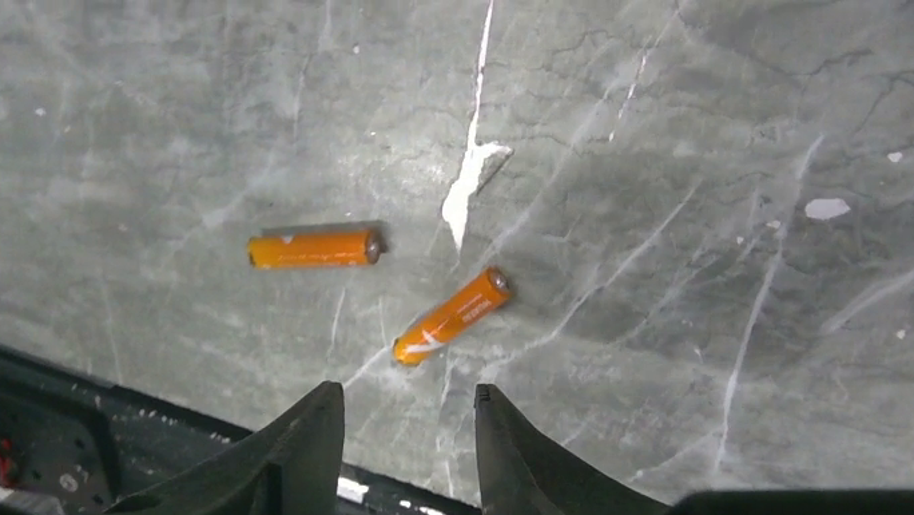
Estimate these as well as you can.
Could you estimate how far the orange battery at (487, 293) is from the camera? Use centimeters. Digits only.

16.4

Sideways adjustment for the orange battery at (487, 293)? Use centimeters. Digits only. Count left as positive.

-2.2

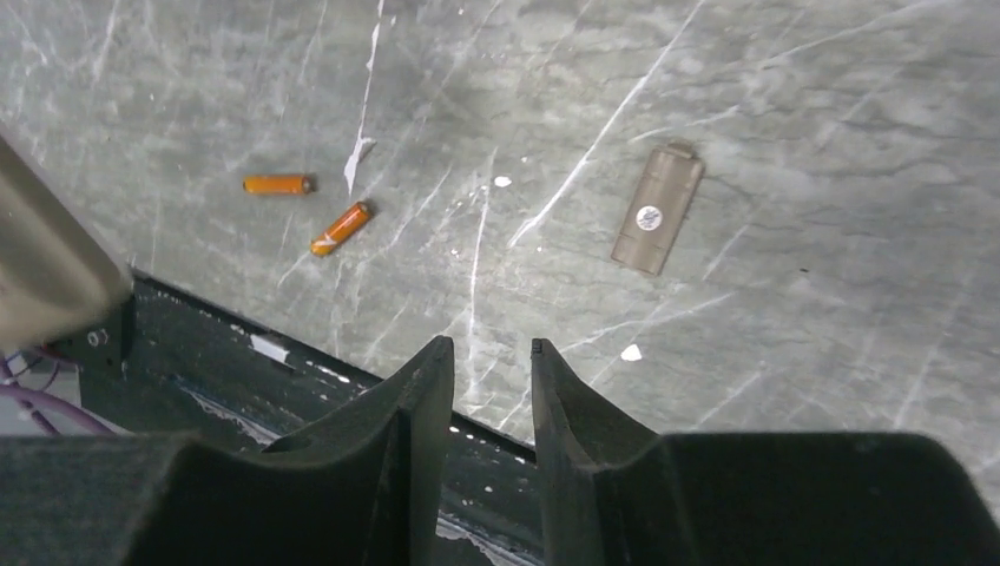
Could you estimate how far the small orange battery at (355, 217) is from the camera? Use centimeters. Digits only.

27.7

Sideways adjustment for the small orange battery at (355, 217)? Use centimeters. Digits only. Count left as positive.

7.8

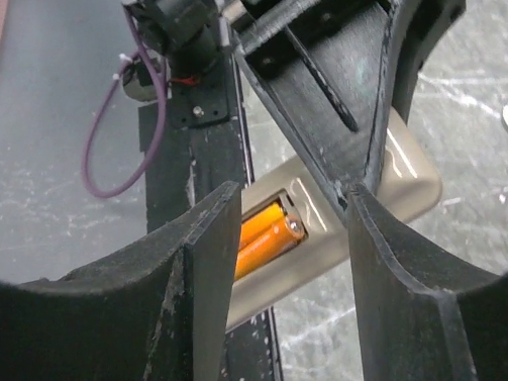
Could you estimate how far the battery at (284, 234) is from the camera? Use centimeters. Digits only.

17.3

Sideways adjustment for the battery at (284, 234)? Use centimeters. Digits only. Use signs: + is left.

0.4

